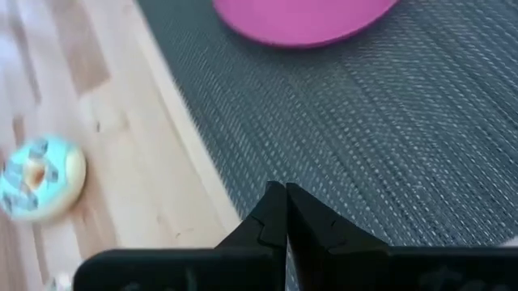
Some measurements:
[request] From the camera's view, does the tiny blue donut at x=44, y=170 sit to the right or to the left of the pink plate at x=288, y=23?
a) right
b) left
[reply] b
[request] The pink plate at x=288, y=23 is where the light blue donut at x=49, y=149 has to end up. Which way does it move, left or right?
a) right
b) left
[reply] a
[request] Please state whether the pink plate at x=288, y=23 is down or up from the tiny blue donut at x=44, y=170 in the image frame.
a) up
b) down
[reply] a
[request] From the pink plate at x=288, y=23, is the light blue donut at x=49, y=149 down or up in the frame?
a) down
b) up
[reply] a
